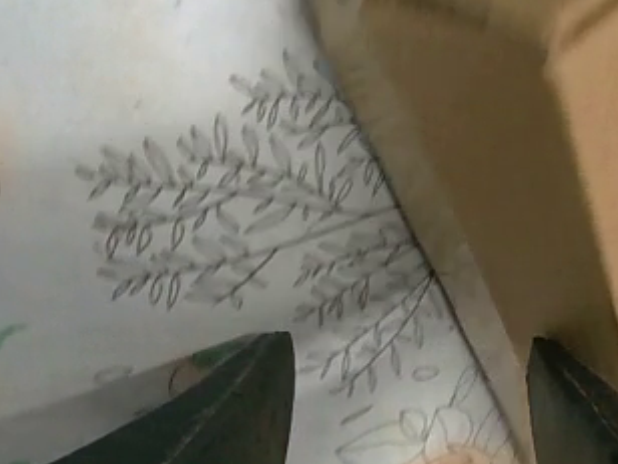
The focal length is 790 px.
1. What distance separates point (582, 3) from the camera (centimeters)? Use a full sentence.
The range from the camera to point (582, 3) is 8.8 centimeters.
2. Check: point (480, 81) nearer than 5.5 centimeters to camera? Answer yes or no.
No
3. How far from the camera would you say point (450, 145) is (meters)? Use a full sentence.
The estimated depth of point (450, 145) from the camera is 0.122 meters.
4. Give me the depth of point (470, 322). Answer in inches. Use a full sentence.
The estimated depth of point (470, 322) from the camera is 6.7 inches.
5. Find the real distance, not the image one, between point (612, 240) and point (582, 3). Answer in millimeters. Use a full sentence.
The vector from point (612, 240) to point (582, 3) has a length of 36 millimeters.
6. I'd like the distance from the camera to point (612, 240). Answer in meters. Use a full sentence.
The camera is separated from point (612, 240) by 0.108 meters.
